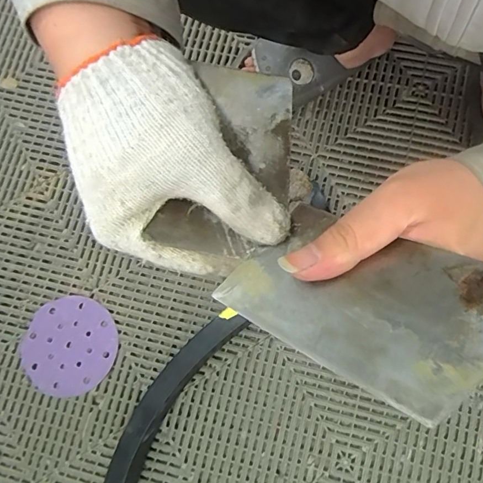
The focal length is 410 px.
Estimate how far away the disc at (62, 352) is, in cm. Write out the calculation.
Endpoints: (68, 295), (68, 397)
Real size ≈ 15.3 cm
Size in pixels = 397 - 295 = 102 px
Distance = focal length · real size / size in pixels = 410 · 15.3 / 102 = 61.5 cm
